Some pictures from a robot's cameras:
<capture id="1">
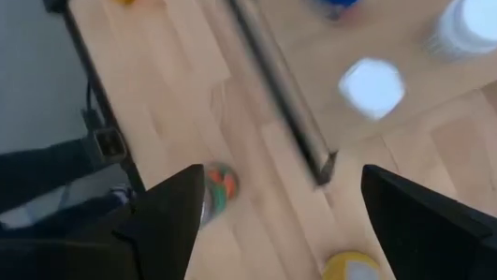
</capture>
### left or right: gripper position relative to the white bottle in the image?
left

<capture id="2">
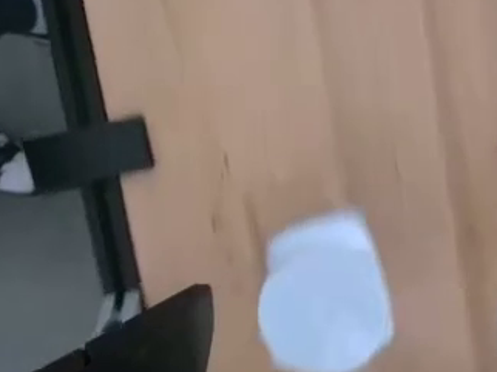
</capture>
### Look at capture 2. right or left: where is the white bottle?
right

